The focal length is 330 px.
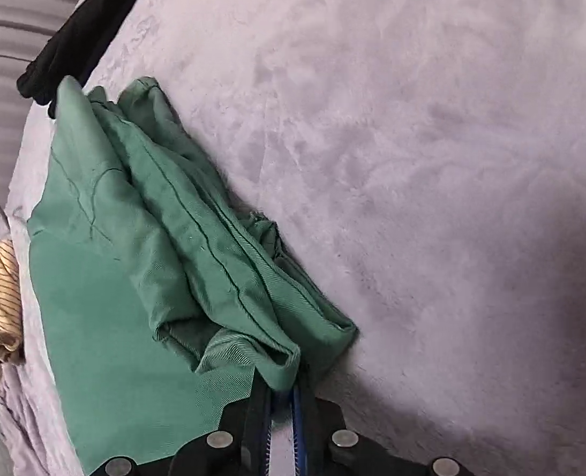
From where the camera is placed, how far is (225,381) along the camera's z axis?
0.13m

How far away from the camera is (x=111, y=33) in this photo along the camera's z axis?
0.35 m

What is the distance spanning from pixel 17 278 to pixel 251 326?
101.5 centimetres

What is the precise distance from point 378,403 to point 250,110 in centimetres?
14.8

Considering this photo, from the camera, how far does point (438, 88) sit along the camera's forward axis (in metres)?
0.10

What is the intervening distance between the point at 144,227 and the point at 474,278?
140 mm

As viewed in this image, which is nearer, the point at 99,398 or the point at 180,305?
the point at 180,305

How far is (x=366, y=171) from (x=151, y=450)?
179mm

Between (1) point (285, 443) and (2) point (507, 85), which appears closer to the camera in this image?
(2) point (507, 85)

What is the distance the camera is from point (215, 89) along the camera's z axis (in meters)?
0.18

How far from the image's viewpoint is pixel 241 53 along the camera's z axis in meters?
0.17

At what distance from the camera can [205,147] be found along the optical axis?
183 mm

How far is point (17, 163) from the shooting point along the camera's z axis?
1052 mm

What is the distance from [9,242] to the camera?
2.424ft

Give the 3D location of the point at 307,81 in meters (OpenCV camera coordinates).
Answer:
(0.007, -0.073, 0.140)

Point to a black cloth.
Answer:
(75, 29)

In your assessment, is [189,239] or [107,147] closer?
[189,239]

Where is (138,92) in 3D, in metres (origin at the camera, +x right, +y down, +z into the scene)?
(-0.115, -0.117, 0.218)
